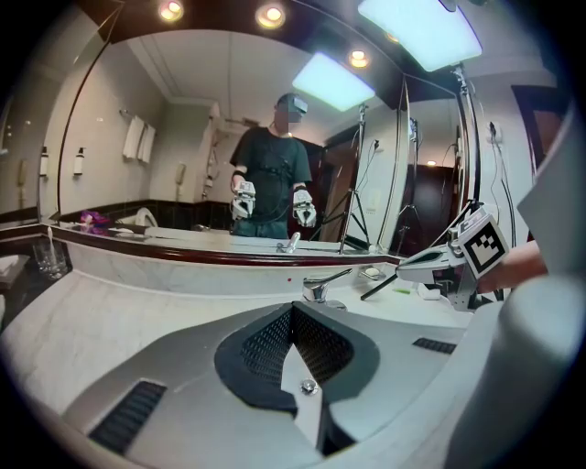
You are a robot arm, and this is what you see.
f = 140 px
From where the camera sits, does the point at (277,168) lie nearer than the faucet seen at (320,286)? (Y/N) N
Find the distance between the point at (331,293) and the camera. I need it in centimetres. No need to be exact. approx. 45 cm
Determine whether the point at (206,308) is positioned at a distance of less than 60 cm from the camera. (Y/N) Y
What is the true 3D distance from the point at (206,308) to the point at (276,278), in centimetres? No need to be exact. approx. 20 cm
